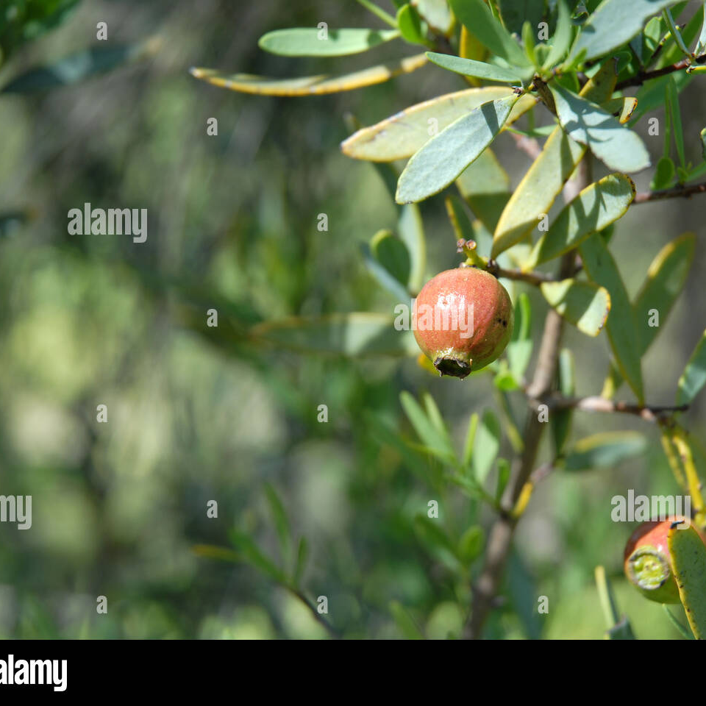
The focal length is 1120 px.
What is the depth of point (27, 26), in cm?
26.8
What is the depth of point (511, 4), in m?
0.200
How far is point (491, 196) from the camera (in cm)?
23.2
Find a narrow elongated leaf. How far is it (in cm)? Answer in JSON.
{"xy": [309, 80], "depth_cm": 23.9}
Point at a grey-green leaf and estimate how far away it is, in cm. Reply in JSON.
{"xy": [323, 41], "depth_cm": 23.5}
